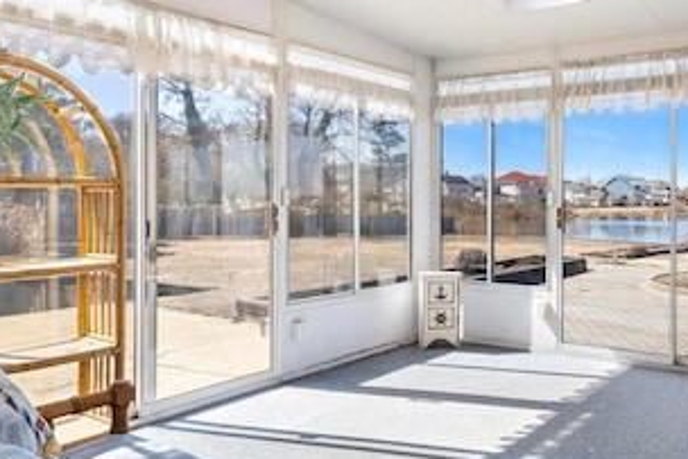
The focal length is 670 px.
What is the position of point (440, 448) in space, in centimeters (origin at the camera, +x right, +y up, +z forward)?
(51, -111, 342)

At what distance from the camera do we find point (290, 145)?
16.1 feet

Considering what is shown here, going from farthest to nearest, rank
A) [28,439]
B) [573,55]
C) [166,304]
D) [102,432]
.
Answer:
1. [573,55]
2. [166,304]
3. [102,432]
4. [28,439]

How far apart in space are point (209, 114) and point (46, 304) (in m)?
1.39

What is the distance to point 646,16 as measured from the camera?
433cm

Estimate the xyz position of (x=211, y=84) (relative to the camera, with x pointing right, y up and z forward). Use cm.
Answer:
(-78, 91, 434)

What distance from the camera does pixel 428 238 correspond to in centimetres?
612

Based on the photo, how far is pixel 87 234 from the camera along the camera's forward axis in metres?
3.70

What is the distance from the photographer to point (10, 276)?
10.4 ft

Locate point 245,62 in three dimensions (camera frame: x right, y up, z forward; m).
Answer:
(-0.60, 1.09, 4.49)

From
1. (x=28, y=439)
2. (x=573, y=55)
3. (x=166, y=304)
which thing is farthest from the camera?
(x=573, y=55)

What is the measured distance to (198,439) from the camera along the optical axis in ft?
12.5

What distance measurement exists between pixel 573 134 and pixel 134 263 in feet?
11.0

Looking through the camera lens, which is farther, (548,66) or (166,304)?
(548,66)

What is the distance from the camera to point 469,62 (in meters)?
5.79

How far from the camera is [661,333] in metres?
5.03

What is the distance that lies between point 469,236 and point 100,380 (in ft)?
10.9

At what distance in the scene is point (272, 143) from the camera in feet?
15.6

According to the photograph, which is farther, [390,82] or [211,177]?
[390,82]

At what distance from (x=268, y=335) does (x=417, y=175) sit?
2.05 meters

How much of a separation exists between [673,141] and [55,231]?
409 centimetres

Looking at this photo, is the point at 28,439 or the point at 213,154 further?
the point at 213,154

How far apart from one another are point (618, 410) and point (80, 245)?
3118 mm
